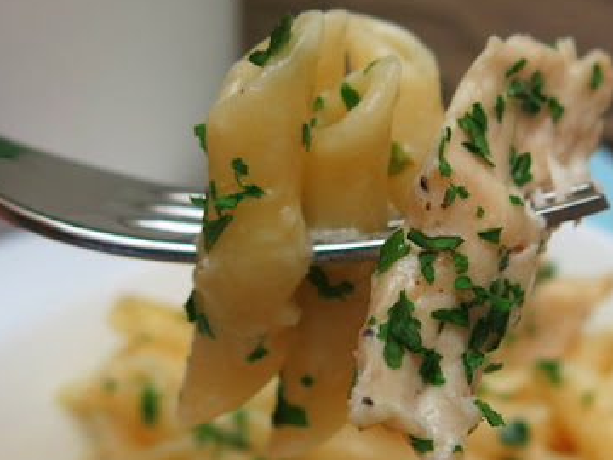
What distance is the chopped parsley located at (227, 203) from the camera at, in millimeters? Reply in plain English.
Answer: The depth is 150 millimetres.
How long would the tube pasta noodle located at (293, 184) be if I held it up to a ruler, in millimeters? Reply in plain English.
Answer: About 45 millimetres.
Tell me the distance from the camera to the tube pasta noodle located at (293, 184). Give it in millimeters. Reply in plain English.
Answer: I'd estimate 154 millimetres.
